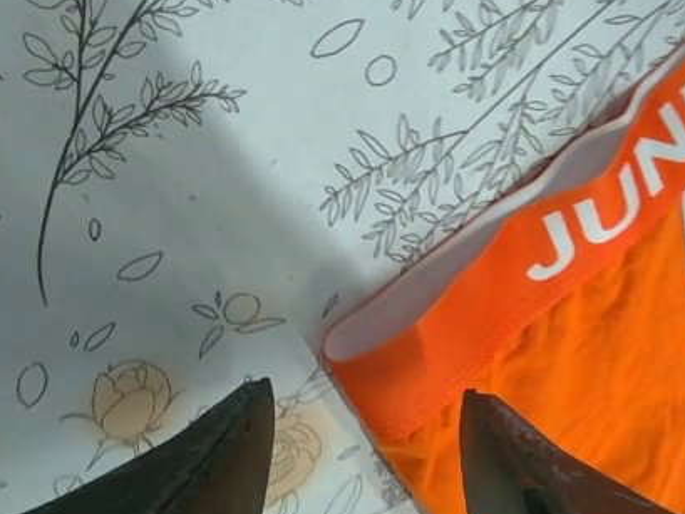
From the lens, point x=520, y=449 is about 10.2 centimetres away.
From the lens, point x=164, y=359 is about 14.8 centimetres away.
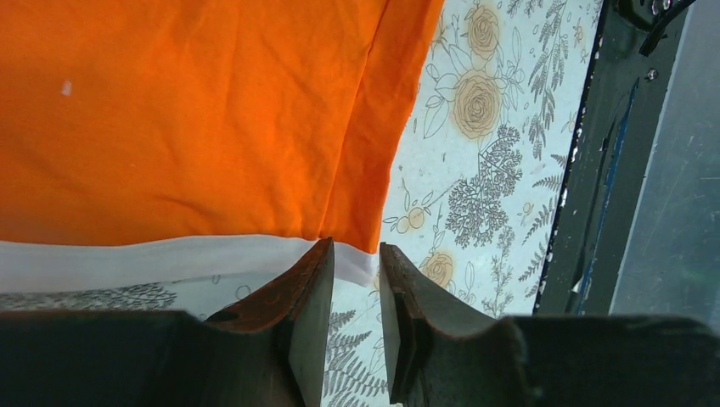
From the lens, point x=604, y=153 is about 30.2 centimetres away.
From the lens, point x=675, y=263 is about 42.8 centimetres away.
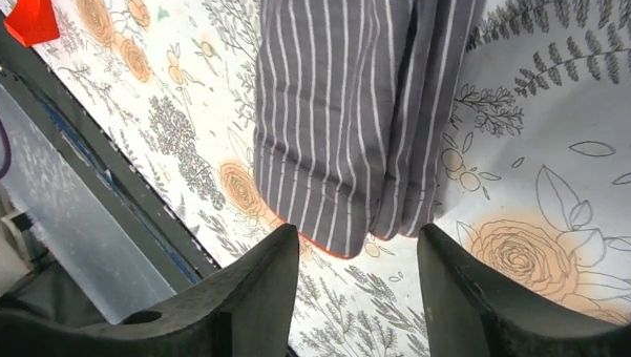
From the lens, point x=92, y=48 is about 32.8 centimetres away.
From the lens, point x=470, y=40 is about 14.0 centimetres away.
